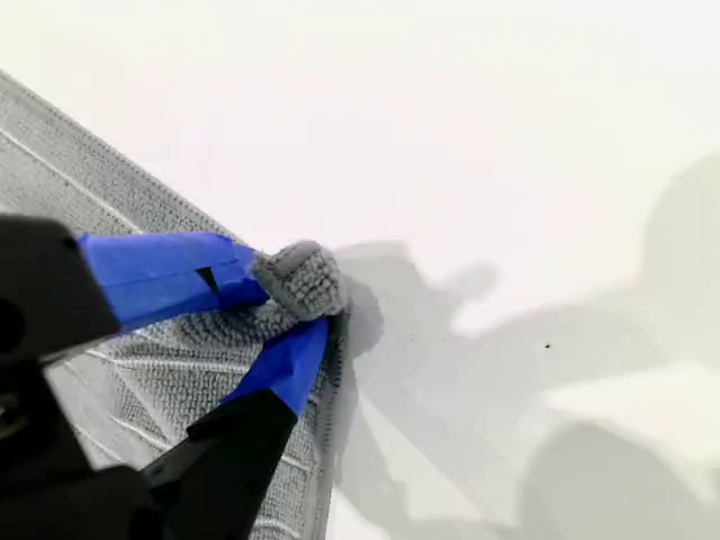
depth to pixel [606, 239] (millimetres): 121
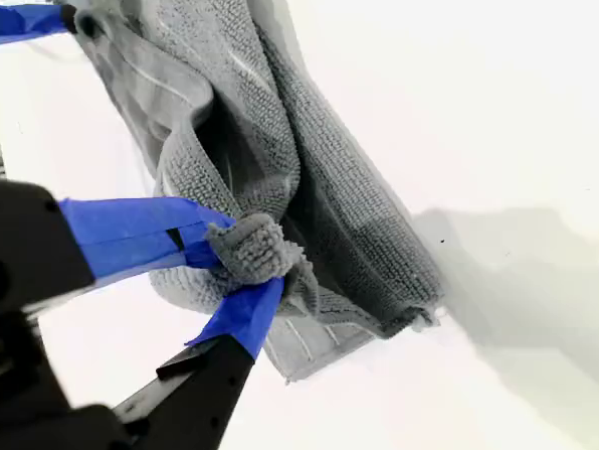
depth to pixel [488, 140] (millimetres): 156
